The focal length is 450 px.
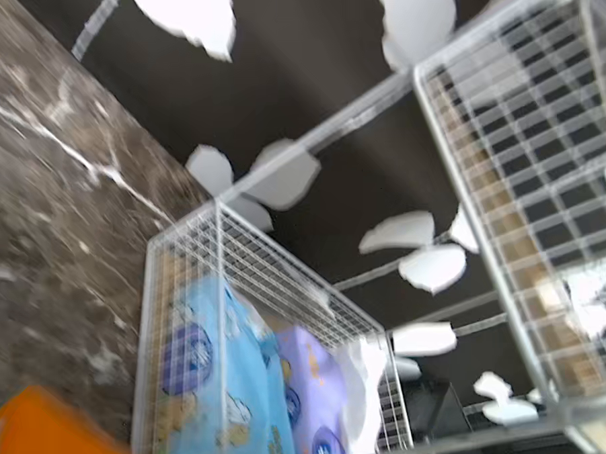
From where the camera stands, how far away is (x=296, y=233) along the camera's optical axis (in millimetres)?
596

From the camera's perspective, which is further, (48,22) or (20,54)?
(48,22)

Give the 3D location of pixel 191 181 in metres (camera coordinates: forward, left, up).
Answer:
(0.483, 0.123, 0.046)

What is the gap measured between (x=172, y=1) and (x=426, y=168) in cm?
31.0

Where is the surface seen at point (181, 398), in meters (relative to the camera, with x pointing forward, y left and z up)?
(0.282, 0.079, -0.106)

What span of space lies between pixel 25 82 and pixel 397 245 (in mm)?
458

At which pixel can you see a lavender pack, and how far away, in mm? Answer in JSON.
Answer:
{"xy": [313, 413], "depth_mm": 355}

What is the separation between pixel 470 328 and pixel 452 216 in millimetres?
209

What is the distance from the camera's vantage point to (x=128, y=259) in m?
0.353

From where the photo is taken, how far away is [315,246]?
611 millimetres

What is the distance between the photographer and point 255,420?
12.03 inches

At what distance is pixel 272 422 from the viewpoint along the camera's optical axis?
1.063 feet

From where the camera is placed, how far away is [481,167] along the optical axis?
25.5 cm

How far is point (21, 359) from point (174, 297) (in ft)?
0.398

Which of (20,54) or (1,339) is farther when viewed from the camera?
(20,54)

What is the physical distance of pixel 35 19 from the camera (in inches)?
15.71

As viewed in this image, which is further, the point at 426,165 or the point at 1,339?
the point at 426,165

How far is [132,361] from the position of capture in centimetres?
31.3

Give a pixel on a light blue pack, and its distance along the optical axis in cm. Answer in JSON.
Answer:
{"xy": [216, 373], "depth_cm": 28.5}
